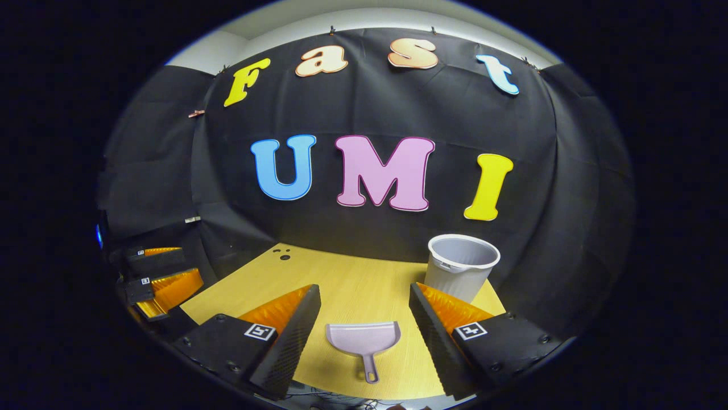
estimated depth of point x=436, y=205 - 55.7cm
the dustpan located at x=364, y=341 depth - 30.0cm
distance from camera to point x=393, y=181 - 54.7cm
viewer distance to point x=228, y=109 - 47.7cm
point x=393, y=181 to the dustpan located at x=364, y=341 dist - 50.2cm
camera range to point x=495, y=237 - 56.2cm
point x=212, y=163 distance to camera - 57.9cm
